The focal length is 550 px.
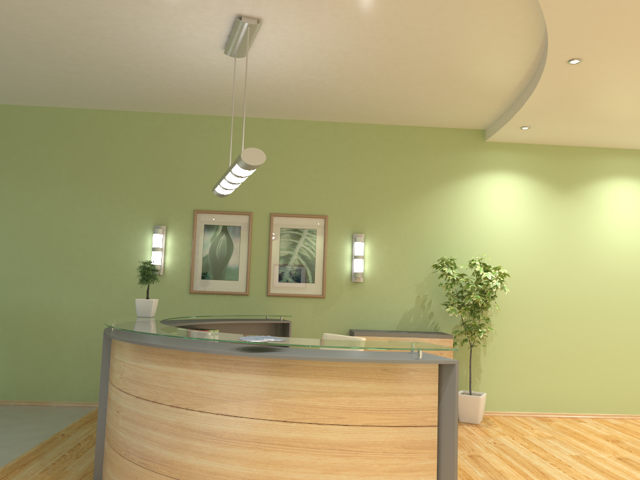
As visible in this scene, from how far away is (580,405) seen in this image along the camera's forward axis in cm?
671

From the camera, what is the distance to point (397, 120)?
6.70 meters

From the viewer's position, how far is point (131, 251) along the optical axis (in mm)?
6552

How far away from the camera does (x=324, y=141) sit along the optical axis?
6811 millimetres

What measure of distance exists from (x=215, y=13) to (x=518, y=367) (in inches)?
205

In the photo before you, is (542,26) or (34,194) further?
(34,194)

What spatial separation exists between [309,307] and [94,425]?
260cm

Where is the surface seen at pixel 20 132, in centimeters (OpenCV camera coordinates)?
(-356, -128, 660)

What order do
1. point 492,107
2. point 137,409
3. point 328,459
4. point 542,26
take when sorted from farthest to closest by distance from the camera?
point 492,107 → point 542,26 → point 137,409 → point 328,459

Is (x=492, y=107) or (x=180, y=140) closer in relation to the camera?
(x=492, y=107)

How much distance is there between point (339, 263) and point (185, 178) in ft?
6.91

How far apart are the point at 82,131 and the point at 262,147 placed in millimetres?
2155

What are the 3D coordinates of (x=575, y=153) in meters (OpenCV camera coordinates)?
(3.23, -1.09, 6.99)

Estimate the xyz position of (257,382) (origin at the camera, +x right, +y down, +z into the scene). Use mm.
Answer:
(-335, 761, 2953)

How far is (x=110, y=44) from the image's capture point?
486 centimetres

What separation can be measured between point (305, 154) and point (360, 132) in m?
0.74

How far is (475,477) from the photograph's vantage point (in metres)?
4.36

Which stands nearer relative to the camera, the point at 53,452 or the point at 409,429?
the point at 409,429

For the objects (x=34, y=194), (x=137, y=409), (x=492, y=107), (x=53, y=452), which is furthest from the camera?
(x=34, y=194)

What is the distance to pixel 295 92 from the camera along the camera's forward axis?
5864 mm

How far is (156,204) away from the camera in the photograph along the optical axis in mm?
6619

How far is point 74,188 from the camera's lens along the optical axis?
6.57 meters

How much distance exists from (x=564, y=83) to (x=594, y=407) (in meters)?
4.02
